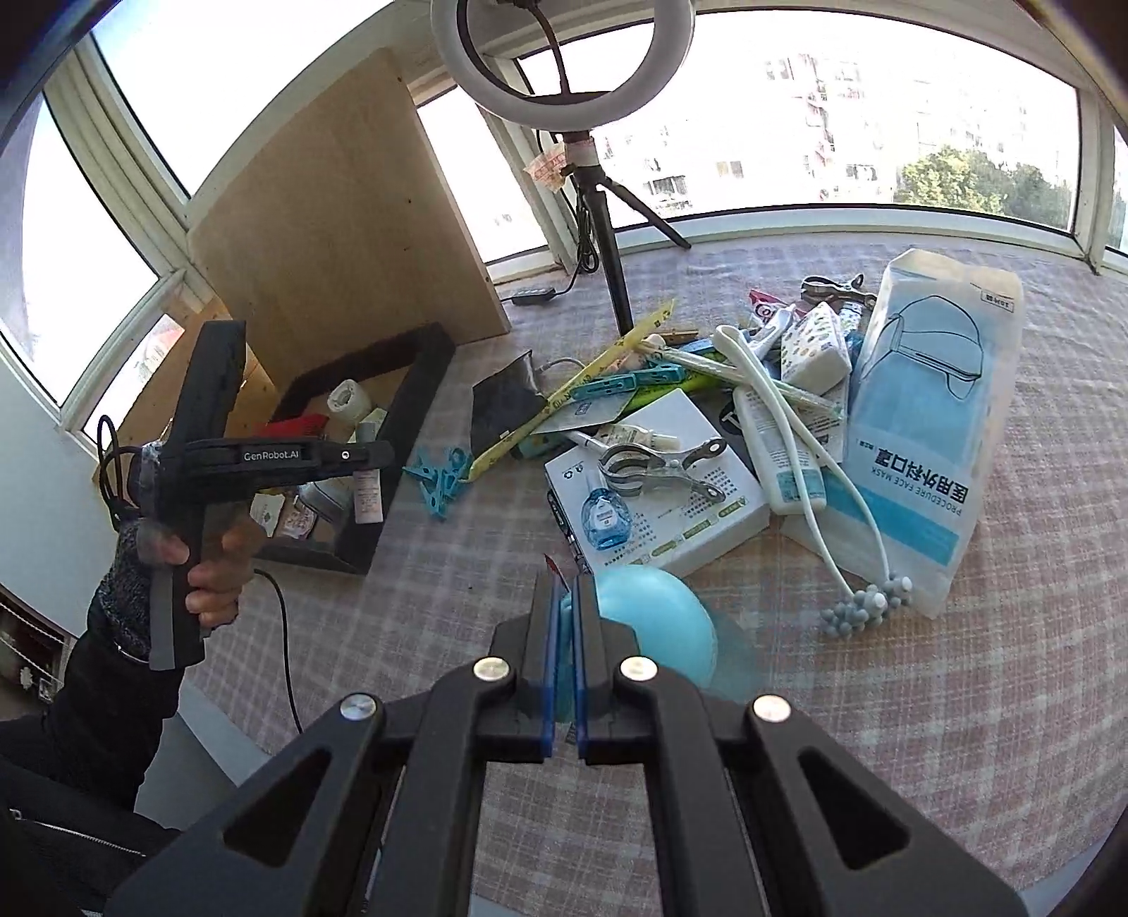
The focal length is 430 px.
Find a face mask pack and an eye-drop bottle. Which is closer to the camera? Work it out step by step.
Face mask pack: pixel (924, 423), depth ~ 20.3 cm
Eye-drop bottle: pixel (601, 519), depth ~ 26.8 cm
Comparison: 20.3 < 26.8
Closer to the camera: face mask pack
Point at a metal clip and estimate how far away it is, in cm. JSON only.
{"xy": [664, 470], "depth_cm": 27.0}
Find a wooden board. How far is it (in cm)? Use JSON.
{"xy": [339, 211], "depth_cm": 43.8}
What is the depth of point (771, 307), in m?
0.359
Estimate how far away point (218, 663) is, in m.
0.407
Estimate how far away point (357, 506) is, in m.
0.278
